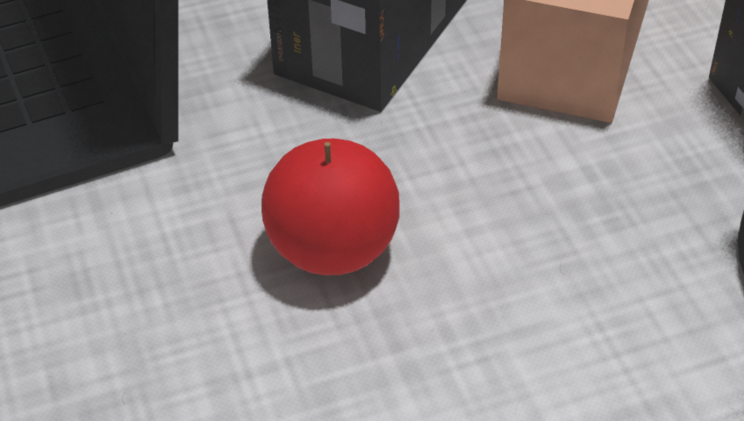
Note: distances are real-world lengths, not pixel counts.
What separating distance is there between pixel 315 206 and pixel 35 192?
0.490ft

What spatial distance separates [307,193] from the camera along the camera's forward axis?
0.570 meters

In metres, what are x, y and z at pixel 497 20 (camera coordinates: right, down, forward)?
(0.066, -0.099, 0.723)

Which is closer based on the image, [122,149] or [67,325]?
[67,325]

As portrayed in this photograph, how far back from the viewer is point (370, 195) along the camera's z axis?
1.882ft

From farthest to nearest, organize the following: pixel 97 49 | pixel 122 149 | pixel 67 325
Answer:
pixel 97 49
pixel 122 149
pixel 67 325

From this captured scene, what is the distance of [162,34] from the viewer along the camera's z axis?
1.987 feet

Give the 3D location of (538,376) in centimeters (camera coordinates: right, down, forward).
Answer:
(6.8, 6.8, 56.8)

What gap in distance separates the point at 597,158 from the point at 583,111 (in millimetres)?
29

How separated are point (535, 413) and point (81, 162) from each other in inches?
9.47

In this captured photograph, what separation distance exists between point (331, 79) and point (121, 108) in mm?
102

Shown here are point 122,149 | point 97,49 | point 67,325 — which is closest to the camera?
point 67,325

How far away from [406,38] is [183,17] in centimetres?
13.0

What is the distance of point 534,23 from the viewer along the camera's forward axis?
640mm

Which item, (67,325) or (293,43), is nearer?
(67,325)

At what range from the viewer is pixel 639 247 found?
0.615 m

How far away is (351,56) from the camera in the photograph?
2.163 feet

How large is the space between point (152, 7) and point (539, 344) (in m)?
0.222

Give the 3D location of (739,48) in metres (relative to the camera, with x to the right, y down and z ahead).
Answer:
(0.173, -0.076, 0.654)

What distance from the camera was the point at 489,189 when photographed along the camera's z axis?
0.640 metres

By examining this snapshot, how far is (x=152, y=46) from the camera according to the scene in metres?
0.623

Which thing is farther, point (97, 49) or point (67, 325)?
point (97, 49)

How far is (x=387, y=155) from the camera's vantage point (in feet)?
2.154
